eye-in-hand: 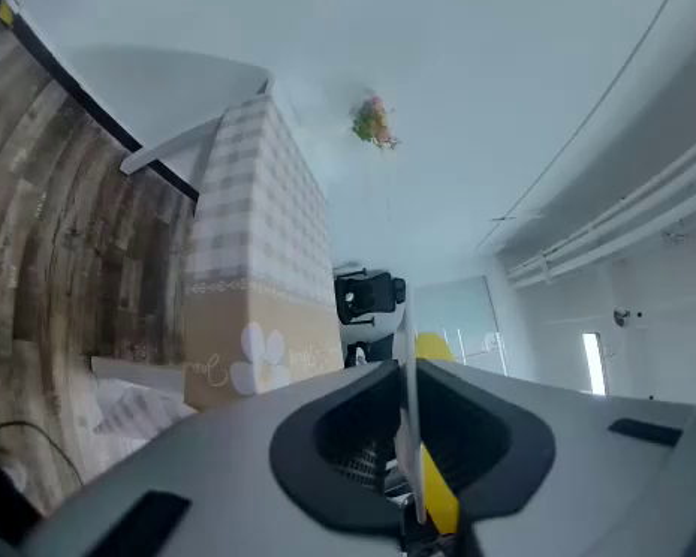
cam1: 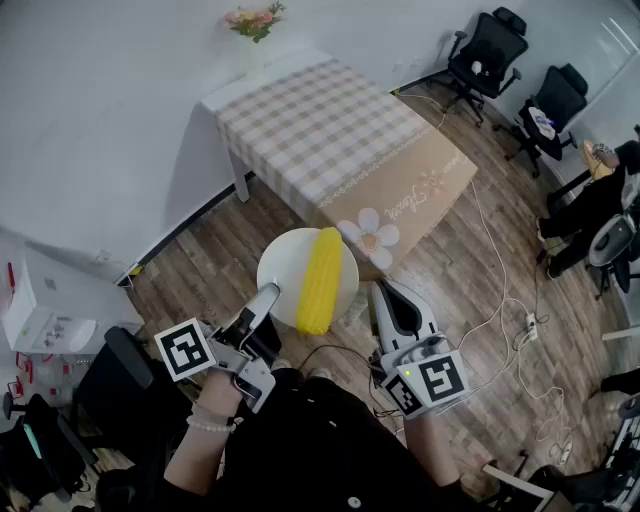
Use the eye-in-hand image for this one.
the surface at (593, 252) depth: 4 feet.
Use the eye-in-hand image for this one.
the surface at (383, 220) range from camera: 5 feet.
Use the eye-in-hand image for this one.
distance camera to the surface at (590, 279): 5 feet.
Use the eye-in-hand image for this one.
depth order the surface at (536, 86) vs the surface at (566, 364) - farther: The surface at (566, 364).
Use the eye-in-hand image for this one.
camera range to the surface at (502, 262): 9 feet.
